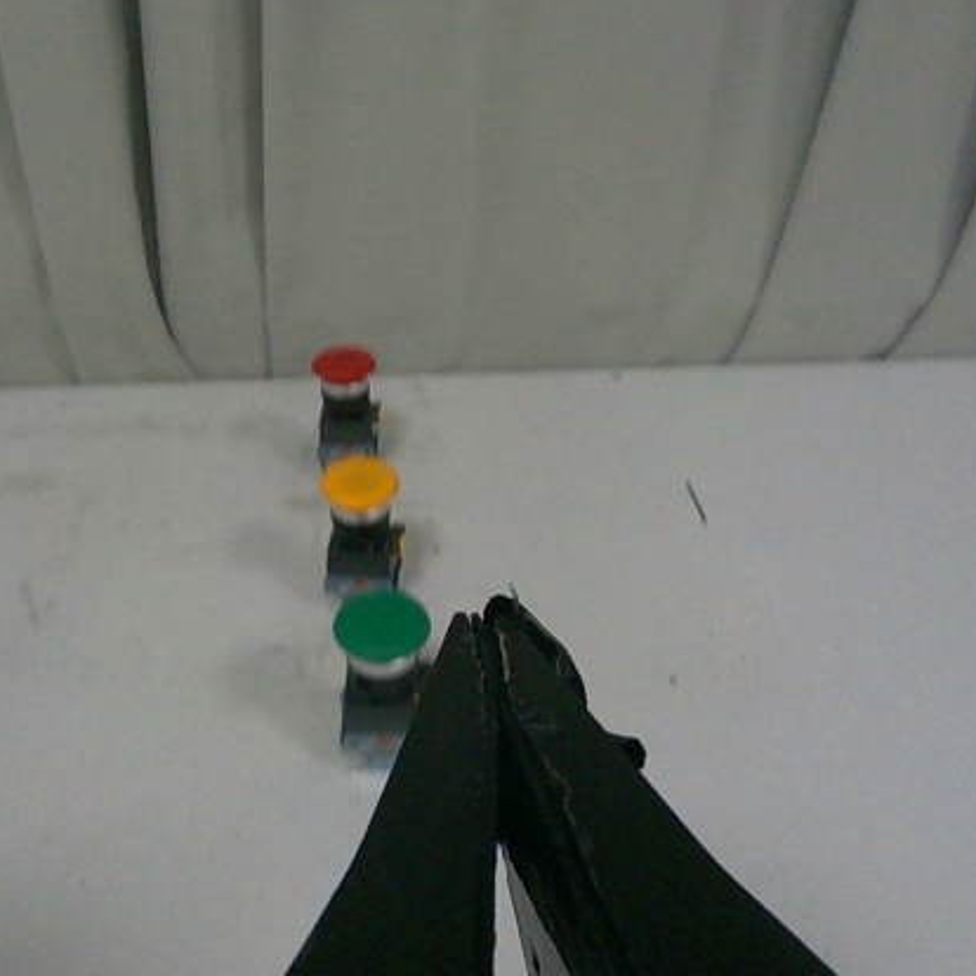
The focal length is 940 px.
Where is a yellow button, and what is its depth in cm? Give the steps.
Position in the image: (359, 482)
Endpoints: (321, 484), (397, 484)
Apparent size = 397 - 321 = 76 px
Actual size ~ 3.7 cm
Depth = focal length * actual size / apparent size = 940 * 3.7 / 76 = 45.8 cm
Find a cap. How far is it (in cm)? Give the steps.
Position in the image: (345, 364)
Endpoints: (312, 365), (376, 365)
Apparent size = 376 - 312 = 64 px
Actual size ~ 3.7 cm
Depth = focal length * actual size / apparent size = 940 * 3.7 / 64 = 54.3 cm
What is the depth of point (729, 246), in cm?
62.3
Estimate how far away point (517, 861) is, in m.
0.083
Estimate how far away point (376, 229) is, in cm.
60.8
